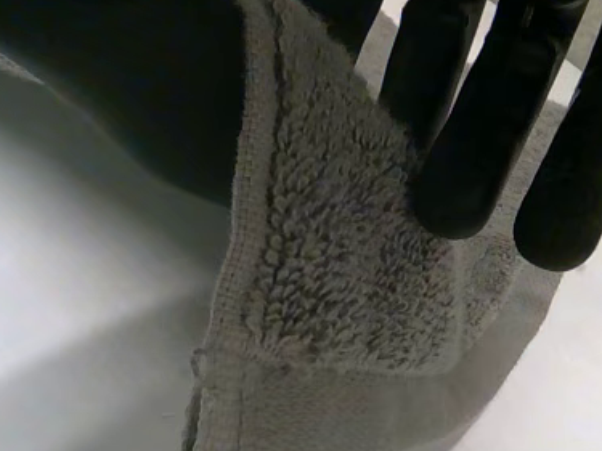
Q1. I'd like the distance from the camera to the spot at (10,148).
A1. about 20.7 centimetres

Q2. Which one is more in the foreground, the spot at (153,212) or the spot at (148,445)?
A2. the spot at (148,445)

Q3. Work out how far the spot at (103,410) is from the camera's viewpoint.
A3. about 15.7 centimetres

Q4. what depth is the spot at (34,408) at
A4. about 15.1 centimetres

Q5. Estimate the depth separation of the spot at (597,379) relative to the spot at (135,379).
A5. about 8.2 centimetres

